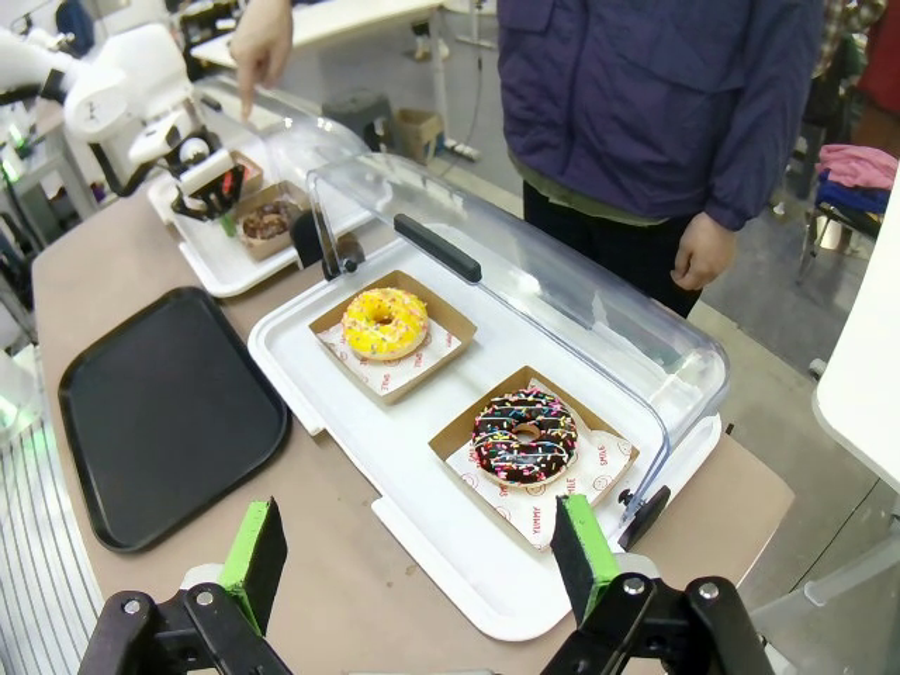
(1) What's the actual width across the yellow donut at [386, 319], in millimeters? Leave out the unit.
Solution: 94
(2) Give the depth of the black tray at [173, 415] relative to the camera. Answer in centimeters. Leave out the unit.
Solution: 52.8
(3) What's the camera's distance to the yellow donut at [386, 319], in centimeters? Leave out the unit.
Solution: 55.5
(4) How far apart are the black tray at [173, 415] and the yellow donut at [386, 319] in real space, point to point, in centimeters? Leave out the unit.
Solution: 27.5
